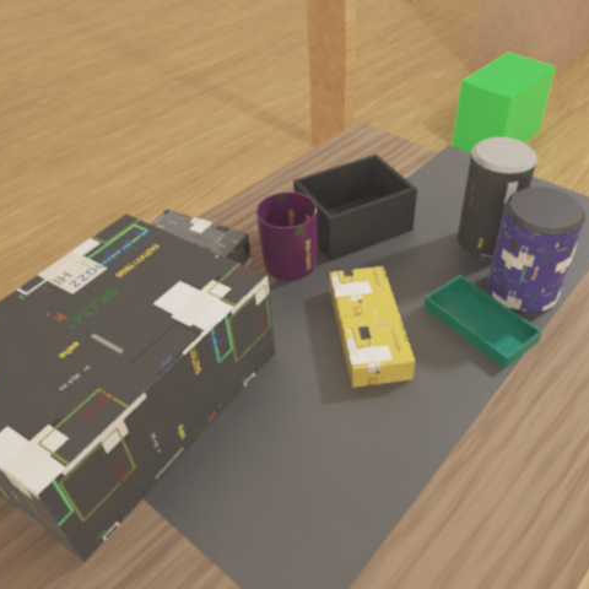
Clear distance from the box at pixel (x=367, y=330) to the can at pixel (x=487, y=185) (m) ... 0.109 m
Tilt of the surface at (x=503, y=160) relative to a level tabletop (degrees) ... 1 degree
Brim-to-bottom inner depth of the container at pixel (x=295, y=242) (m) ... 0.069 m
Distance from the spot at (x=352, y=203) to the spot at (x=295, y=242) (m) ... 0.161 m
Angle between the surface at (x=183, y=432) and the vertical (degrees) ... 0 degrees
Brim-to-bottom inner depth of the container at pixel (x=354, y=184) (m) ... 0.055 m
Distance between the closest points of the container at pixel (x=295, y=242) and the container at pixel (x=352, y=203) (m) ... 0.009 m
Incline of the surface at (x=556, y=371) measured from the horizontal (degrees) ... 0 degrees
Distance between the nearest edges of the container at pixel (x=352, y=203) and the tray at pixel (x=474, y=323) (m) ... 0.104 m
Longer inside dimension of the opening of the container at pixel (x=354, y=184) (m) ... 0.104 m
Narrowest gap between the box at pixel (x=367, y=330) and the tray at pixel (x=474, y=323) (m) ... 0.035 m
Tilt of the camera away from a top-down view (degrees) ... 46 degrees
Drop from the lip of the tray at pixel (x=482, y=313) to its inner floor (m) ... 0.013 m
